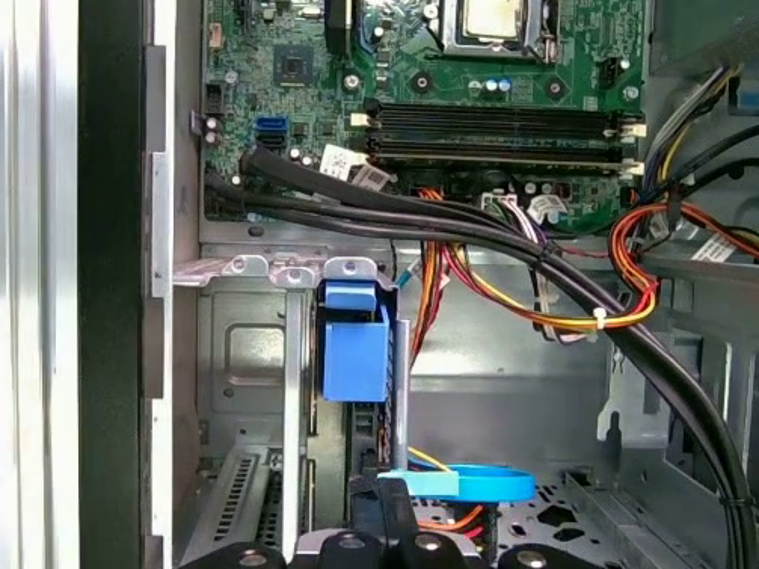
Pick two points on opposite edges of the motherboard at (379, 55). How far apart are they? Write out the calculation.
Physical span: about 24.5 cm
Endpoints: (205, 50), (642, 64)
Span in pixels = sqrt((642 - 205)^2 + (64 - 50)^2) = 437 px
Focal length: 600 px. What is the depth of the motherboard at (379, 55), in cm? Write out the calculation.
Distance = focal length * physical span / span in pixels = 600 * 24.5 / 437 = 33.6 cm
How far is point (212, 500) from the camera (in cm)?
28.3
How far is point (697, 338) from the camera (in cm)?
34.9
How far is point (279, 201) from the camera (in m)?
0.27
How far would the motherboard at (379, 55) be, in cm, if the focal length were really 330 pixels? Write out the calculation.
Distance = focal length * physical span / span in pixels = 330 * 24.5 / 437 = 18.5 cm
